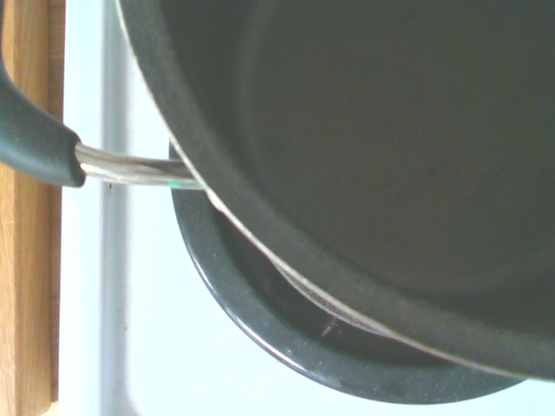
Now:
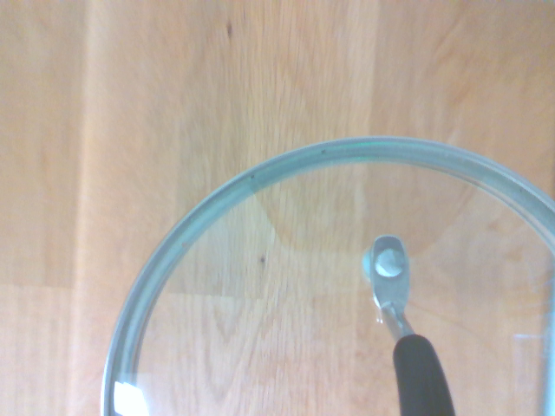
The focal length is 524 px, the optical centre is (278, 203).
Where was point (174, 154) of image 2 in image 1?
out of view
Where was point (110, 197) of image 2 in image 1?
out of view
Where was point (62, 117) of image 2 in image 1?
out of view
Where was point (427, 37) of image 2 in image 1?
out of view
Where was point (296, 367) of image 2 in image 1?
out of view
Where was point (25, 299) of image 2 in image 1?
out of view
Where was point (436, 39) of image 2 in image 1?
out of view
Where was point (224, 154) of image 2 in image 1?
out of view
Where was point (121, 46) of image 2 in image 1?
out of view
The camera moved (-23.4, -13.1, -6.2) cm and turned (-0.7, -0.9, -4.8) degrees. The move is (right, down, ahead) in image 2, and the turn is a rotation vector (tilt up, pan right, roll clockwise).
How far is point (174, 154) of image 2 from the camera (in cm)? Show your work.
In image 1: out of view, so can't triangulate
Depth ≈ 26.6 cm
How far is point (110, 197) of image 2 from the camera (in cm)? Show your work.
In image 1: out of view, so can't triangulate
Depth ≈ 26.7 cm
